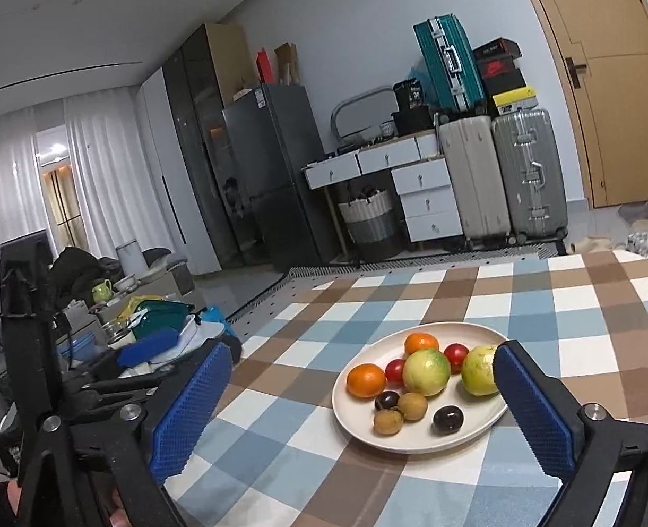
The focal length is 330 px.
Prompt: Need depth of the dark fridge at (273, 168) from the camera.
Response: 2.33 meters.

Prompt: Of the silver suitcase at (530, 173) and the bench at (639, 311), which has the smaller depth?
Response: The bench.

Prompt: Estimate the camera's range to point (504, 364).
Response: 0.09 meters.

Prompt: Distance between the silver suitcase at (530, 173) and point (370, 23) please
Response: 1.65 meters.

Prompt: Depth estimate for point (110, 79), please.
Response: 2.57 meters.

